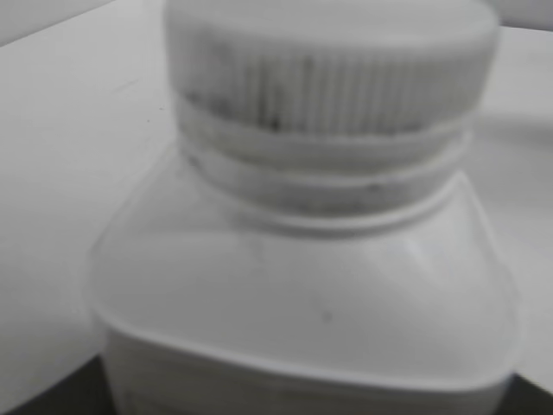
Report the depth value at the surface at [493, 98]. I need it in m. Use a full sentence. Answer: The camera's distance to the surface at [493, 98] comes out to 0.352 m.
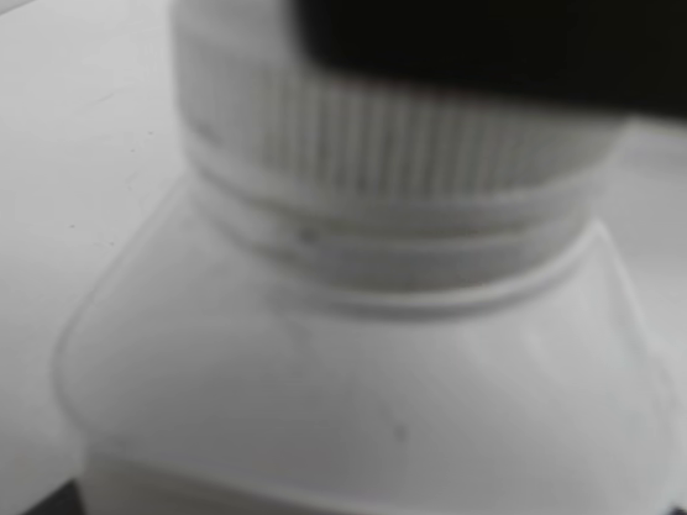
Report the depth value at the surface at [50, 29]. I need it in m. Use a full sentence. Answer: The camera's distance to the surface at [50, 29] comes out to 0.435 m.
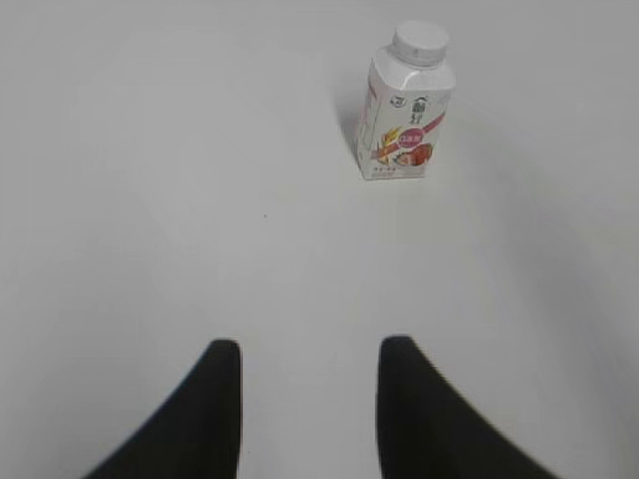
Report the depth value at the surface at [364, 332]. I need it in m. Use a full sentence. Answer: The camera's distance to the surface at [364, 332] comes out to 0.386 m.
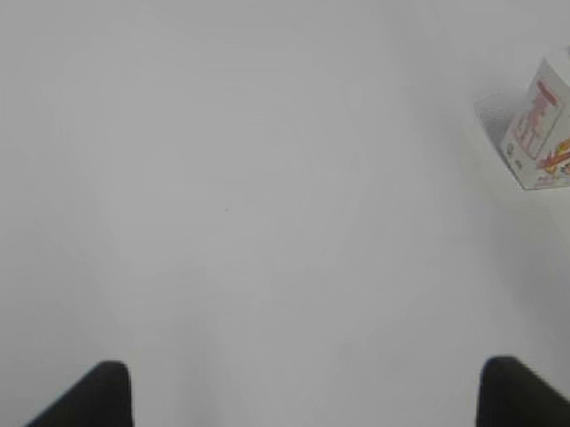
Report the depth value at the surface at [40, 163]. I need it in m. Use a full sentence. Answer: The camera's distance to the surface at [40, 163] comes out to 0.451 m.
